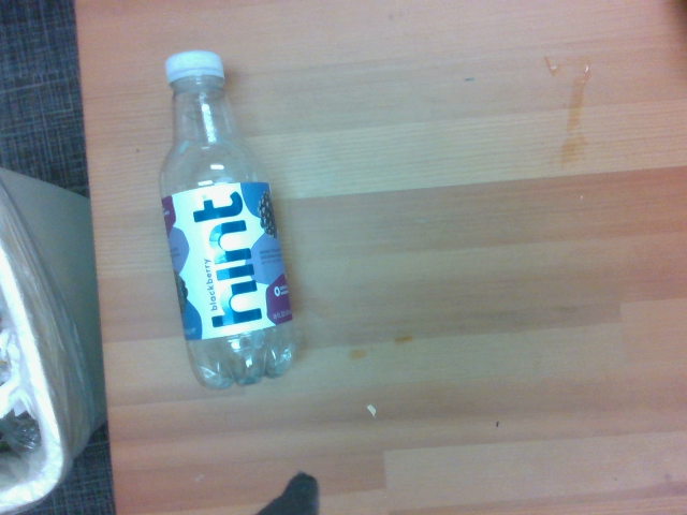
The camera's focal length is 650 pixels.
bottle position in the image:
(222, 220)
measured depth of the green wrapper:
no green wrapper visible
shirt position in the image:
no shirt in view
